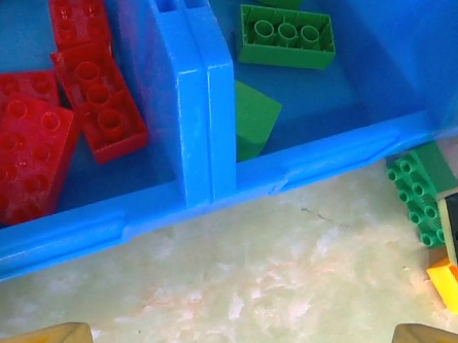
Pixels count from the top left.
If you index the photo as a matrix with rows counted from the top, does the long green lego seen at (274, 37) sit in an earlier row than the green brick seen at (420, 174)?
yes
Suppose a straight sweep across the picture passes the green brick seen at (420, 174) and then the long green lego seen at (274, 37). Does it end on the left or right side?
left
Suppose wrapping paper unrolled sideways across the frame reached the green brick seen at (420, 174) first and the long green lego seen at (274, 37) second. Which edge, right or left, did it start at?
right
